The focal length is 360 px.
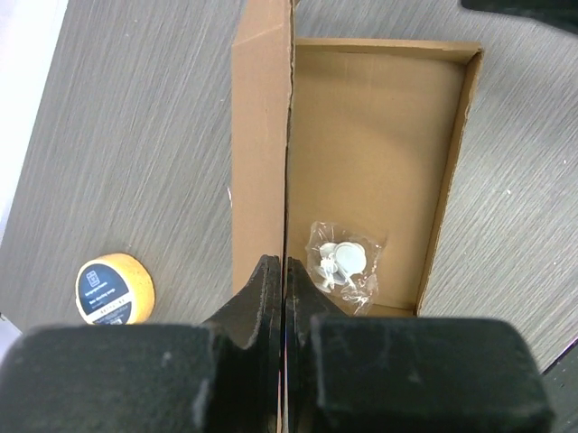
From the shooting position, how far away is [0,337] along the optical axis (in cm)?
62.7

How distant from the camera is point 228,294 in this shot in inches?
17.64

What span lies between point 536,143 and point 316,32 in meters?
0.235

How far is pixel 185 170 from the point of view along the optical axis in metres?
0.438

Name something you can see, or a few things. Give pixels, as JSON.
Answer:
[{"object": "crinkled clear-plastic bag", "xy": [343, 265]}]

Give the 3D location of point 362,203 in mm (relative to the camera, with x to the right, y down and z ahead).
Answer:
(73, -15, 359)

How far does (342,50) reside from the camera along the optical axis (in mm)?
307

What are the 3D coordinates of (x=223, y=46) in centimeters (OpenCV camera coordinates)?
(-7.5, -19.3, 39.6)

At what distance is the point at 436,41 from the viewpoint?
266 millimetres

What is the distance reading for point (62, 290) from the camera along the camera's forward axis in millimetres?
549

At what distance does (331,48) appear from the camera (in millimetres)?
303

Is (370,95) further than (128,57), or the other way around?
(128,57)

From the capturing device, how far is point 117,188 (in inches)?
18.85

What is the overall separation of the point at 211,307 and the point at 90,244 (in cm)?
21.0

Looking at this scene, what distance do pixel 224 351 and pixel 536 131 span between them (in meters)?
0.369

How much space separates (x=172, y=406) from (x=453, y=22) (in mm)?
384

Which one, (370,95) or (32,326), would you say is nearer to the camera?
(370,95)

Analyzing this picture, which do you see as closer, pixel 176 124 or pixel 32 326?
pixel 176 124
